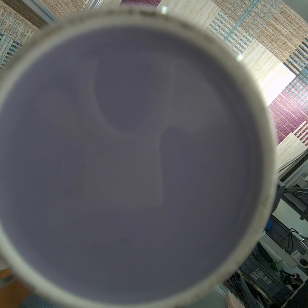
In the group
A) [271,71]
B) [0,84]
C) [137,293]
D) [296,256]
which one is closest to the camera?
[0,84]

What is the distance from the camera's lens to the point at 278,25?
25.57 inches

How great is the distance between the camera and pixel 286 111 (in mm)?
706

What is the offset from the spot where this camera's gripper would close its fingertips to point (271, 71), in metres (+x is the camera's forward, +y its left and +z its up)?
(0.584, -0.439, 0.336)

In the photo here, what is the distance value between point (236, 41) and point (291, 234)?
73.4cm

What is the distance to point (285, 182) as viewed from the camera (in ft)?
2.40

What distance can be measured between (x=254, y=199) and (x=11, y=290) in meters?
0.41

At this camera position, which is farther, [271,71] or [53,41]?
[271,71]

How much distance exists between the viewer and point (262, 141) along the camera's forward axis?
0.05 meters

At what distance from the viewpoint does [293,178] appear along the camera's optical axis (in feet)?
2.39

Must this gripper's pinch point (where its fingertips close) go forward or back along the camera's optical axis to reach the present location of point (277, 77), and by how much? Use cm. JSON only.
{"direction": "forward", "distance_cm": 58.9}

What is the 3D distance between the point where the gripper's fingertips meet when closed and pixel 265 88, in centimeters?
78.5

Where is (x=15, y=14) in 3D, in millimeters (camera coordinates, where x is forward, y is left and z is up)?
(460, 411, 390)

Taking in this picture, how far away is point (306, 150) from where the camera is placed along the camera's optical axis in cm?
73.2

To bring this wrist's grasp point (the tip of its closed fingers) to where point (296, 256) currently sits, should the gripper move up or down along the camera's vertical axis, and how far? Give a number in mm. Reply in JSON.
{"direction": "down", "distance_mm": 323}

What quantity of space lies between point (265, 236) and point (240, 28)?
0.77 m

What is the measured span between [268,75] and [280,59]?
5.9cm

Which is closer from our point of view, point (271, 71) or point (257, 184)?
point (257, 184)

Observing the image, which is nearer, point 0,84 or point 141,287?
point 0,84

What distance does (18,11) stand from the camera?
0.46 metres

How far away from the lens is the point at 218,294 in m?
0.77

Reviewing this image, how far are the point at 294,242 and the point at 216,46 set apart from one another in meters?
0.94

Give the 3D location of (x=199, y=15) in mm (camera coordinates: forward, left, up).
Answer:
(645, -166, 482)

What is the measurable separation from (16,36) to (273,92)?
919 millimetres

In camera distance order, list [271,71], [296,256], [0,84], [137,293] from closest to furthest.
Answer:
[0,84], [137,293], [271,71], [296,256]

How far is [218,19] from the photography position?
648mm

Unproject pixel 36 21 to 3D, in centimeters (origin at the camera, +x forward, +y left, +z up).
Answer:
(52.9, 39.6, 41.8)
